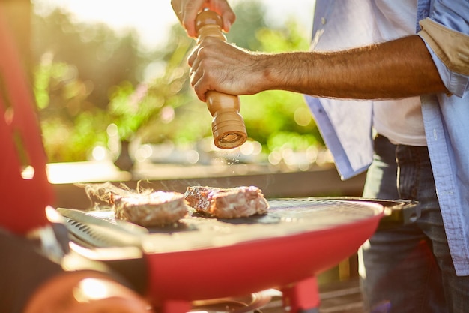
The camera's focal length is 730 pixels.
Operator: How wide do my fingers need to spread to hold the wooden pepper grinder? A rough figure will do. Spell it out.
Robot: five centimetres
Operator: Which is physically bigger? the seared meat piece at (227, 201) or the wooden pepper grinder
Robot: the wooden pepper grinder
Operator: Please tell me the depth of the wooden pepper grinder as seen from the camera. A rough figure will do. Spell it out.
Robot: one hundred fifteen centimetres
